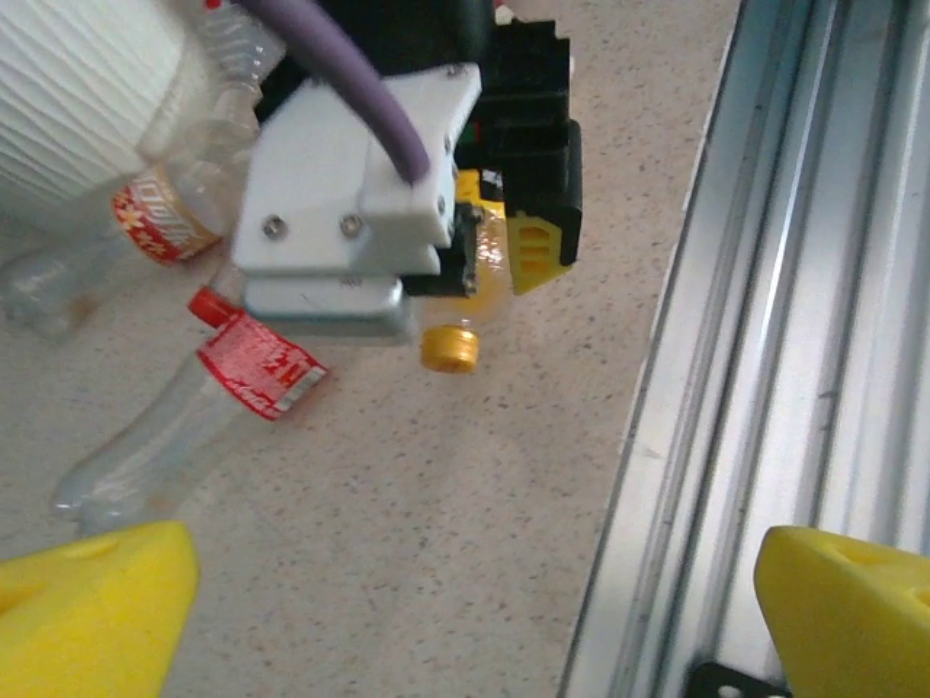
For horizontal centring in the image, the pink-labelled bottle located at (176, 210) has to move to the right.
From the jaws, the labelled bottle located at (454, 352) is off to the left as seen in the photo.
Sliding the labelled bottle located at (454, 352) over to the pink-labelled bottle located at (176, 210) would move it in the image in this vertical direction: up.
